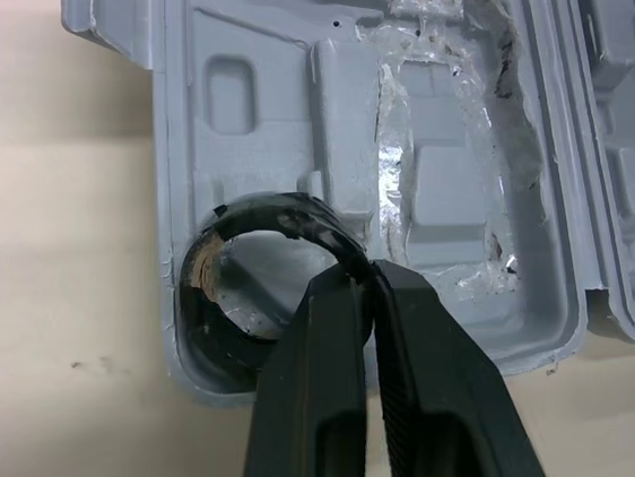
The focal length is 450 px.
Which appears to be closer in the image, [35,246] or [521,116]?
[35,246]

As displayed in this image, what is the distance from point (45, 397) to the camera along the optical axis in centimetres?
11.2

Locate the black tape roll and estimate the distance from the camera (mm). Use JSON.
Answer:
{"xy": [262, 209], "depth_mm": 96}

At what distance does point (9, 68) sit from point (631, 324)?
0.640 feet

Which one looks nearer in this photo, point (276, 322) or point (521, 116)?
point (276, 322)

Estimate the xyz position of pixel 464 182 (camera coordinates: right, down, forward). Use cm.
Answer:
(4.5, -1.7, 13.5)

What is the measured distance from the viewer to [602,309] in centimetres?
13.3

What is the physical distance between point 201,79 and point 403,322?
0.292 feet

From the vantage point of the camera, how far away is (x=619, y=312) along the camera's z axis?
132 millimetres

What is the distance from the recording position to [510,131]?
14.2 cm

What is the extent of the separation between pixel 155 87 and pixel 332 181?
0.169 feet

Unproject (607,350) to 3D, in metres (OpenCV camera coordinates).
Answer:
(0.099, 0.038, 0.148)

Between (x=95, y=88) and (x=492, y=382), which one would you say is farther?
(x=95, y=88)

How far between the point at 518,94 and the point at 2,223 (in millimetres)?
154

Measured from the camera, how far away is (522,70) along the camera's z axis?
0.140 m

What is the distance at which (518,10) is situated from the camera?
143 mm

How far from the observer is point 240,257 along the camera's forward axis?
116 millimetres

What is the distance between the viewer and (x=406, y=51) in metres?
0.142
